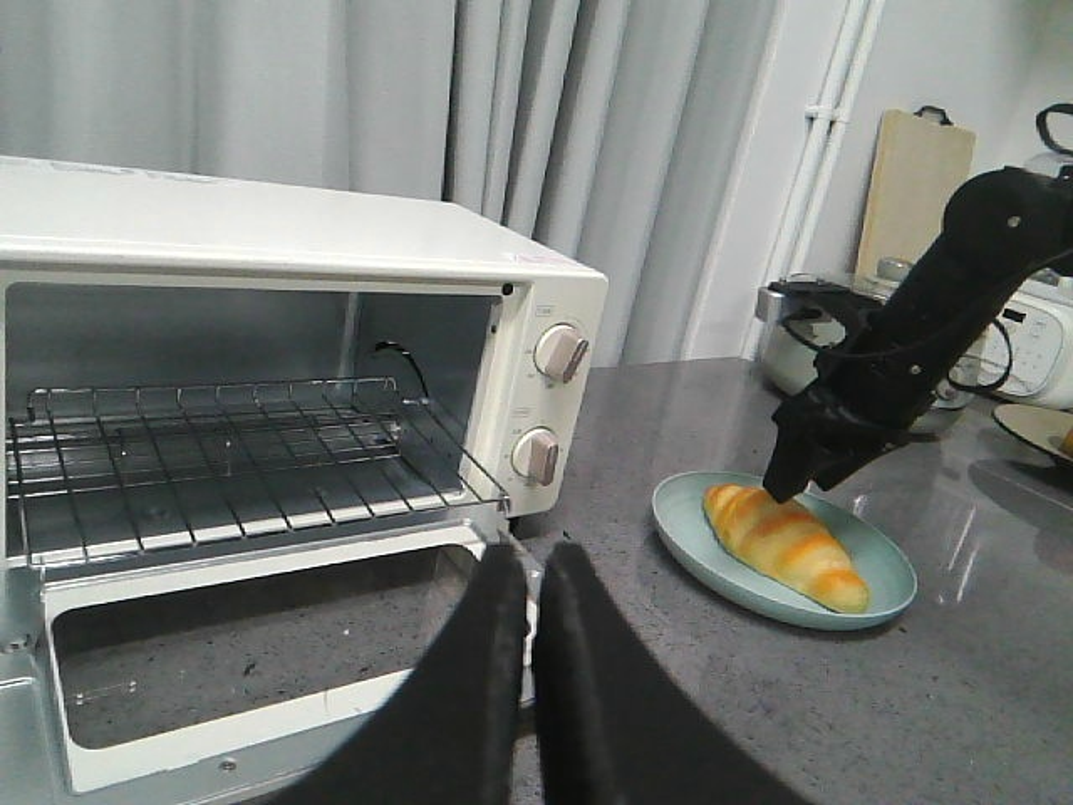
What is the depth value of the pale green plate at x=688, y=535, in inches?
25.2 inches.
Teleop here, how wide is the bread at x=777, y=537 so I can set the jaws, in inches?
Close to 2.4 inches.
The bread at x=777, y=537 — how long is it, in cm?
close to 13.1 centimetres
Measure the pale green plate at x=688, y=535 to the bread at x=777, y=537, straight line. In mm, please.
That's roughly 66 millimetres.
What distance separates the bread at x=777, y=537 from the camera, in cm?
The camera is 61.4 centimetres from the bread at x=777, y=537.
